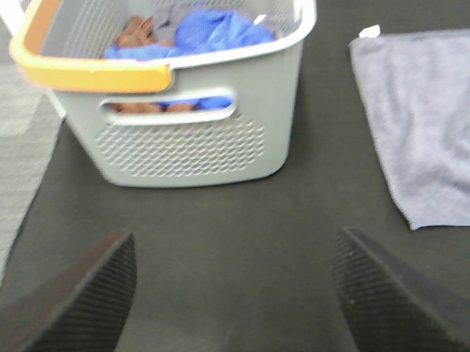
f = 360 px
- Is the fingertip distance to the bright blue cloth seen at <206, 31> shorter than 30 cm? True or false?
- false
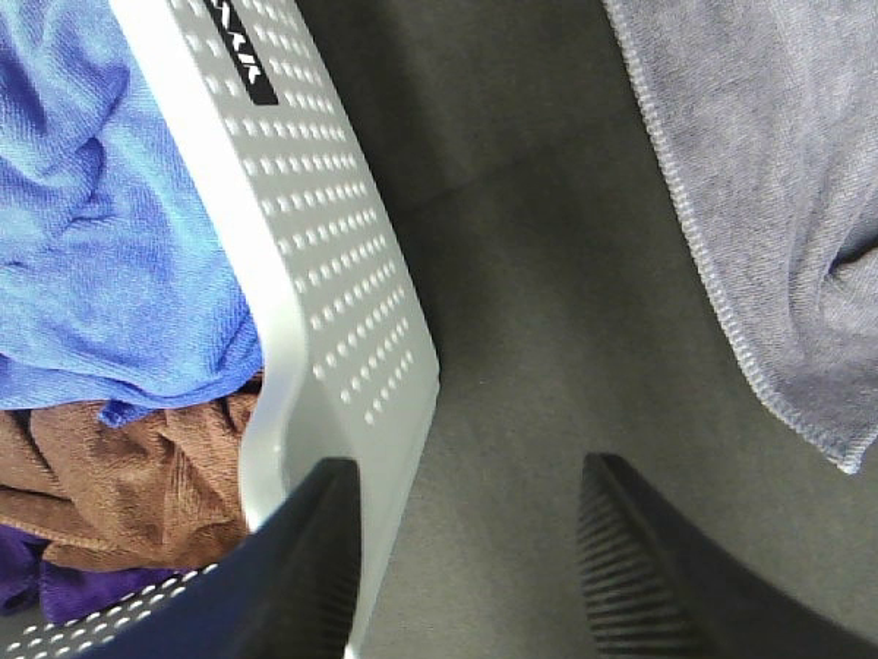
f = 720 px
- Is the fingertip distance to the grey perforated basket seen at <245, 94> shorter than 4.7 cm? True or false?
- false
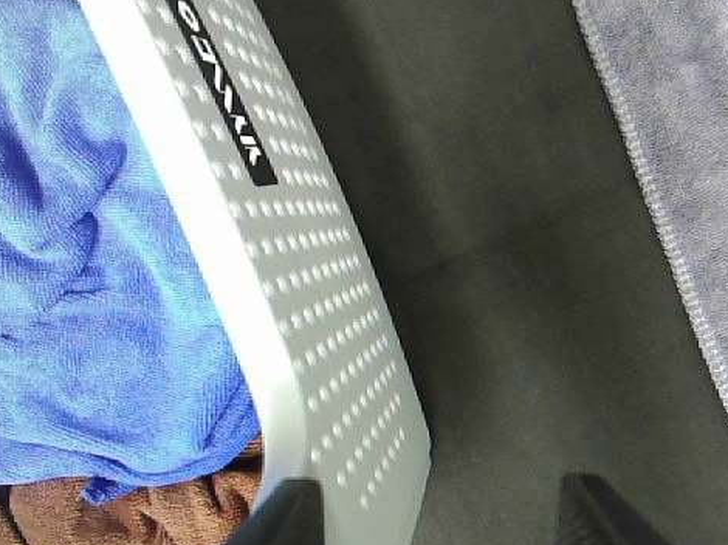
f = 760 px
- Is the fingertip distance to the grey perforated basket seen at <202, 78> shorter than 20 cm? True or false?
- true
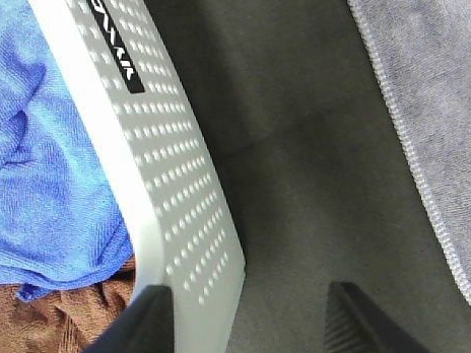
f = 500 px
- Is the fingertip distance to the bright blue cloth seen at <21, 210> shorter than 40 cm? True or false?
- true
